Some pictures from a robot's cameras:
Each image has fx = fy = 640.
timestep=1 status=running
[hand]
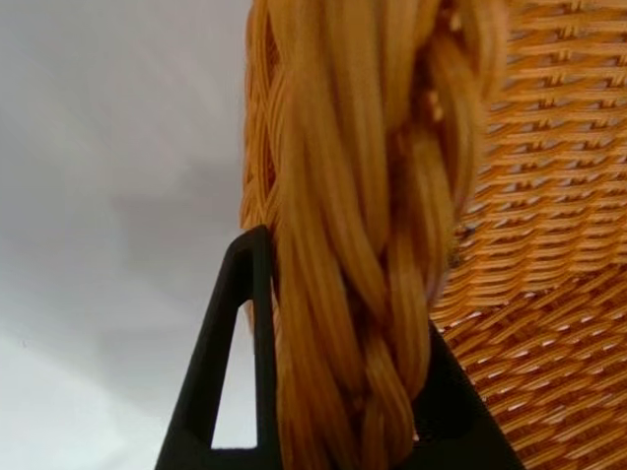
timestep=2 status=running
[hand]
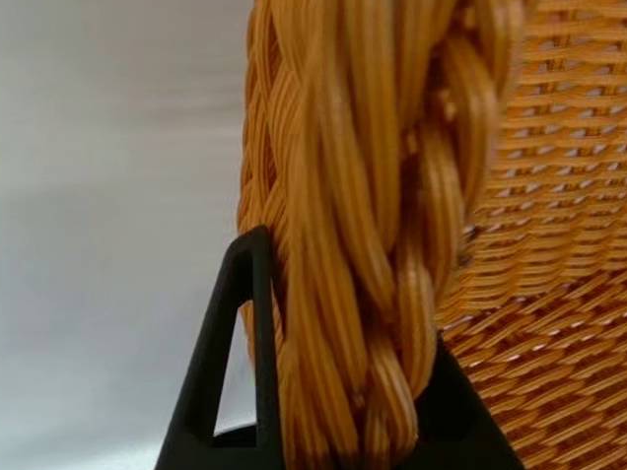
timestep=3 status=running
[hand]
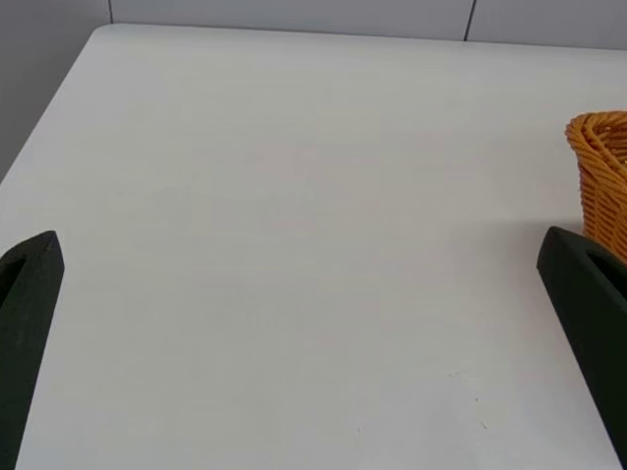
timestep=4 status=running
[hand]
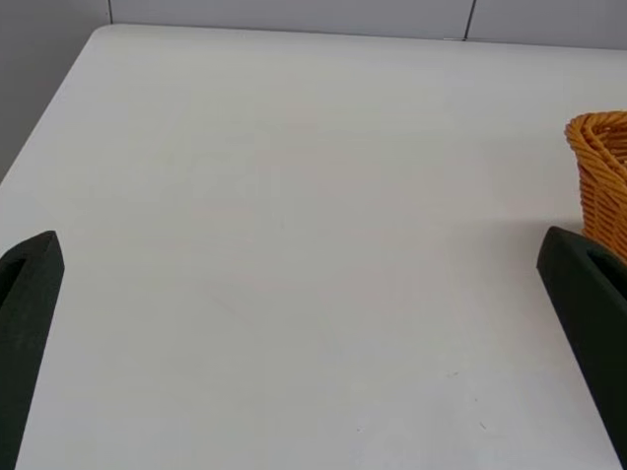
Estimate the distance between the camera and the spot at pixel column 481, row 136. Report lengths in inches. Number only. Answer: 22.6
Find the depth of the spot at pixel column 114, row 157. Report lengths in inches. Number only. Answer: 19.6
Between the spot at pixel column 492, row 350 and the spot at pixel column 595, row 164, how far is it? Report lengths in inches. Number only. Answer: 4.9
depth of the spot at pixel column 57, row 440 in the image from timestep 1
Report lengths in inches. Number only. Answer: 9.1
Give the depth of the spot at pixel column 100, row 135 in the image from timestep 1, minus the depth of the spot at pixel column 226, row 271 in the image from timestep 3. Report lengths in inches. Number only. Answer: -8.9
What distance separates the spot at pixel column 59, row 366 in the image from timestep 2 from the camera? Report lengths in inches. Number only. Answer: 8.4
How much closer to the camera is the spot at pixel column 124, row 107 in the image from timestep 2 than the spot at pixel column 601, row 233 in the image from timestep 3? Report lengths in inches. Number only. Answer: 8.8
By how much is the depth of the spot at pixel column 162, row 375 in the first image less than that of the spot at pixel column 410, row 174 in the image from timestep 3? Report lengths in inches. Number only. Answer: 10.9
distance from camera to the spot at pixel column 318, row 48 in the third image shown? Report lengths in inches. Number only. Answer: 27.2
